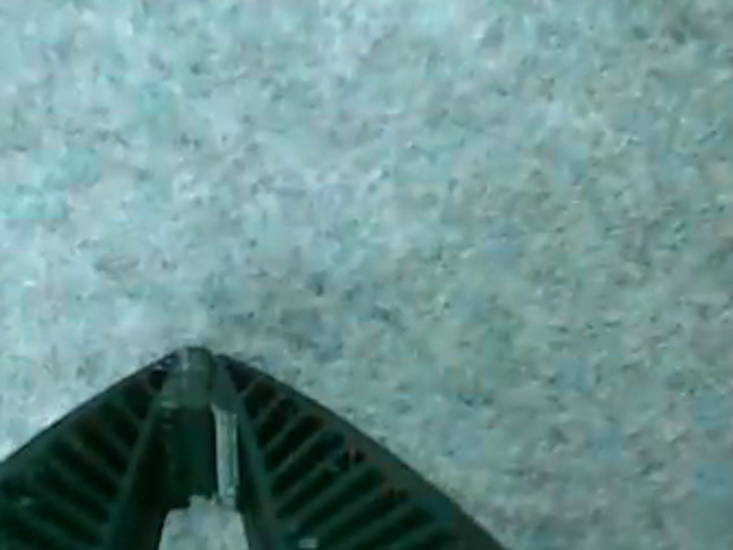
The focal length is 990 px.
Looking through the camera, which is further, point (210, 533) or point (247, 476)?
point (210, 533)

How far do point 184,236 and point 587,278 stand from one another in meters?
0.050

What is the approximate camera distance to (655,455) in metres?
0.134

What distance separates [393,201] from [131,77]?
3.5cm

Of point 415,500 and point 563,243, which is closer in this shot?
point 415,500

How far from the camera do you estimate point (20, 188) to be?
4.47 inches

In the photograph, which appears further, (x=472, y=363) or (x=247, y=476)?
(x=472, y=363)

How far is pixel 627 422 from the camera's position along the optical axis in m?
0.133

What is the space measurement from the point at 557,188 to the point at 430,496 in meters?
0.044

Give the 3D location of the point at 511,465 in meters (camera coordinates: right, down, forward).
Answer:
(0.018, 0.024, 0.131)

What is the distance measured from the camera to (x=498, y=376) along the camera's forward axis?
0.422 ft

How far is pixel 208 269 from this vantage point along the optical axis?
11.9 centimetres

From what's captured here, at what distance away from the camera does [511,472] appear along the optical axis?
0.432 ft

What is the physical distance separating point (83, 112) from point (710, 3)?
76 millimetres

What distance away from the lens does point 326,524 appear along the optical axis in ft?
0.313

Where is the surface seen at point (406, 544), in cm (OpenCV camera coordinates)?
(0.4, 2.5, 9.4)

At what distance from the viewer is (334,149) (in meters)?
0.119

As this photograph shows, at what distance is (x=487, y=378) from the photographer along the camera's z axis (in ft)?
0.421

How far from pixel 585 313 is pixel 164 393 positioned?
0.176 feet

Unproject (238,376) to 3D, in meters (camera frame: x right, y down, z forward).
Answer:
(-0.015, 0.012, 0.118)

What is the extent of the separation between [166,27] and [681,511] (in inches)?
3.54
